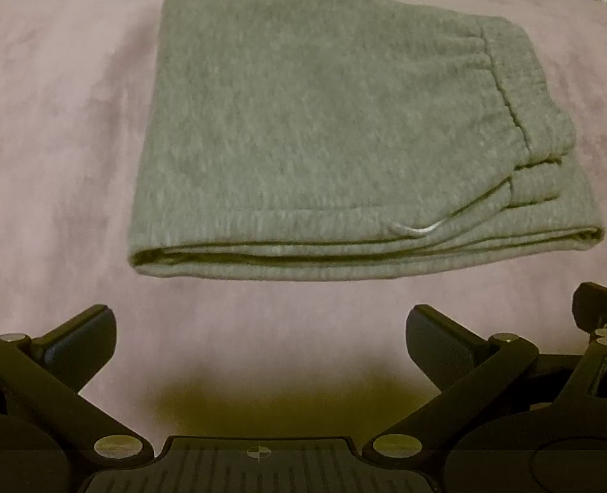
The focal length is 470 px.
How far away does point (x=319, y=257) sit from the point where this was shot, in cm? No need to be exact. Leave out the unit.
31
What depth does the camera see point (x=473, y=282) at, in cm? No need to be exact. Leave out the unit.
33
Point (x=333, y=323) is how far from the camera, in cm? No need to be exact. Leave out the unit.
31
